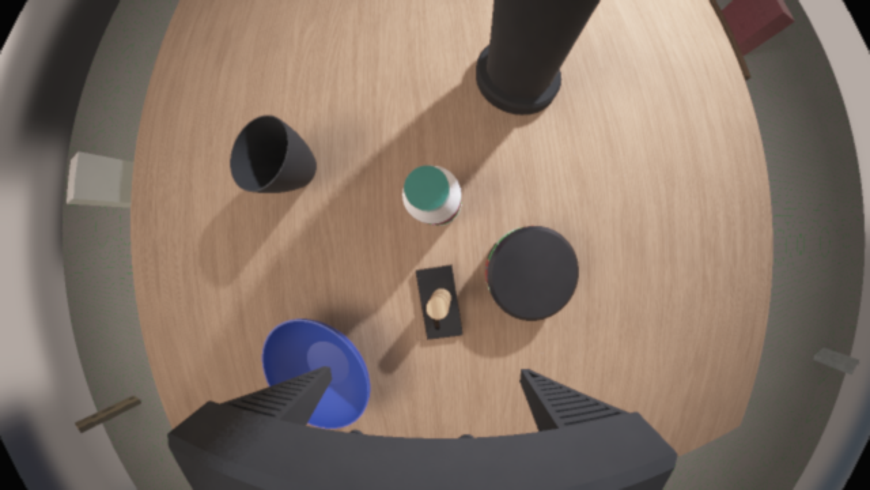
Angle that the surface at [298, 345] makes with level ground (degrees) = 36
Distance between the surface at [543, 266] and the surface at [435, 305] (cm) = 9.8
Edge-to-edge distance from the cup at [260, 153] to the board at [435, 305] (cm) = 14.3
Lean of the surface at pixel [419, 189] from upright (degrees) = 90
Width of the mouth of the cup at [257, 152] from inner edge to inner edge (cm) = 7.0
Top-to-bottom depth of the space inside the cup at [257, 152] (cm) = 7.4
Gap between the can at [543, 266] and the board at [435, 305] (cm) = 3.0
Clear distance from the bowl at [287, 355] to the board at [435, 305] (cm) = 6.6
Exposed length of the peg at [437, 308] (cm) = 4.3
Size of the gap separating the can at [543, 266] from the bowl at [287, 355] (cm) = 13.4
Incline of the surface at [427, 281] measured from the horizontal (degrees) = 0
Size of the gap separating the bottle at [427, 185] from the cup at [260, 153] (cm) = 10.4
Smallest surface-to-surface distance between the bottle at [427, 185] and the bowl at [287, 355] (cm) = 12.9
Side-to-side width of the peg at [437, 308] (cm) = 1.8
